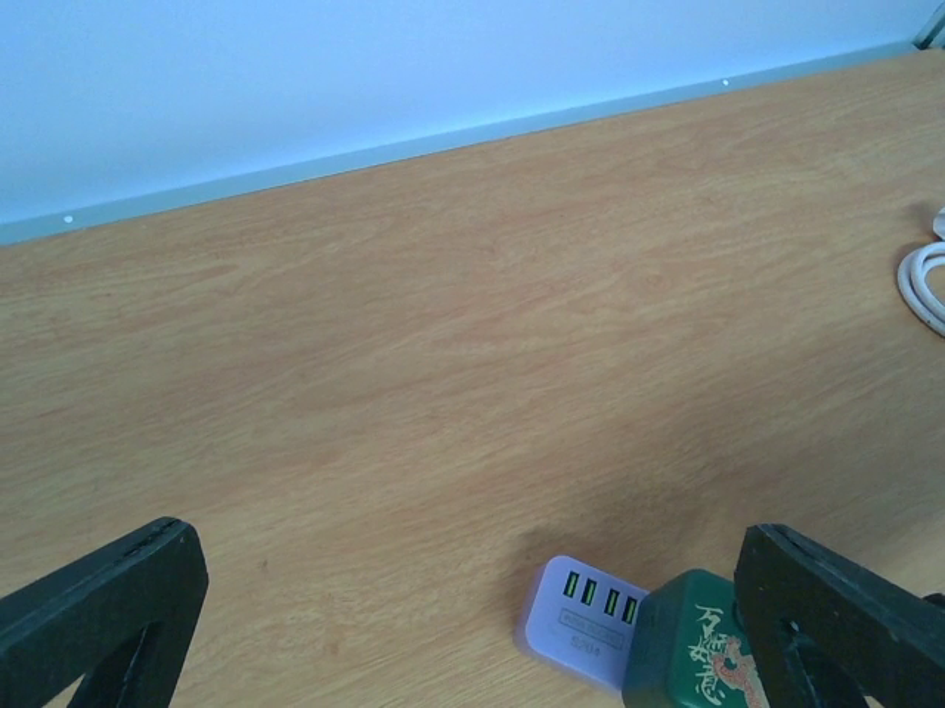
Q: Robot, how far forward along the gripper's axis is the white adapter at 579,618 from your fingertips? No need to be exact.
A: About 13 centimeters
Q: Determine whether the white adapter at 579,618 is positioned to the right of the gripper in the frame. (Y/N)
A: Y
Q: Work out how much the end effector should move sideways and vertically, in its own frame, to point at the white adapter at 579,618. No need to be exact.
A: Right: 5 centimeters, then down: 17 centimeters
